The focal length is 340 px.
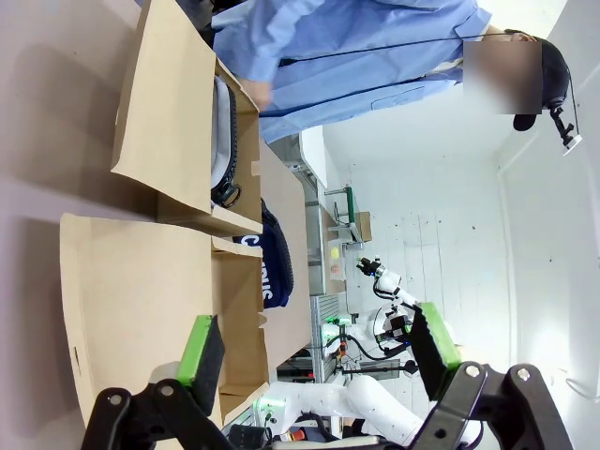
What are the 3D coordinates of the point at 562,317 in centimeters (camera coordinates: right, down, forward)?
(220.9, 73.4, 218.3)

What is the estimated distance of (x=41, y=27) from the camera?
0.22m

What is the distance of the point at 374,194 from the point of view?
11.990ft

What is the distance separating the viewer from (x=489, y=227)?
129.57 inches

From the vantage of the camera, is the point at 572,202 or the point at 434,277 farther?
the point at 434,277

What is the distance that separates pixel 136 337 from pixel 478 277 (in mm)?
3598

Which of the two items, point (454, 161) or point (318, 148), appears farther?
point (454, 161)

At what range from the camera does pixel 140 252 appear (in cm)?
29.2

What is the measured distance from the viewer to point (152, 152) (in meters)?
0.28

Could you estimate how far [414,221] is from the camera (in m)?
3.49

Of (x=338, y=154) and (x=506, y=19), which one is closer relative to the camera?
(x=506, y=19)

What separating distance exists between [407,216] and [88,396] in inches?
140.91

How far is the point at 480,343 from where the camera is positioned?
9.999 ft

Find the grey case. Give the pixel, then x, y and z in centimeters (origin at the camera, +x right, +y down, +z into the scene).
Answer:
[223, 131], at (-10.7, -13.8, 45.5)

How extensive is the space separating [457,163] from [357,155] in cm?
116.5

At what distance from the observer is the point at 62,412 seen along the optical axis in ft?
0.77

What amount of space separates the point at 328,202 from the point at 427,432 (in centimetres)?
232.3

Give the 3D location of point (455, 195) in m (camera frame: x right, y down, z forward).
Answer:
(1.693, -0.377, 3.441)
